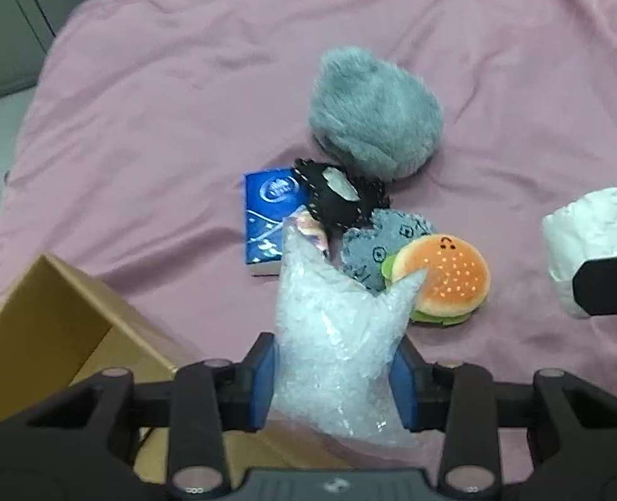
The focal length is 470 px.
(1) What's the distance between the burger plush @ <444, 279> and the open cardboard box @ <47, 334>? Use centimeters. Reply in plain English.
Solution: Approximately 24.0 centimetres.
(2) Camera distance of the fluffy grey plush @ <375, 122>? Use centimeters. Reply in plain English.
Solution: Somewhere near 27.5 centimetres.
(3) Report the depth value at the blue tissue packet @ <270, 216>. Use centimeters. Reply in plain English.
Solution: Its depth is about 30.8 centimetres.
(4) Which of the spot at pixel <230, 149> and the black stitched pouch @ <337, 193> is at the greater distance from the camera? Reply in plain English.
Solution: My answer is the spot at pixel <230, 149>.
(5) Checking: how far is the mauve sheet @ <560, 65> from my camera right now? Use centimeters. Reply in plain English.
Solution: 35.3 centimetres.
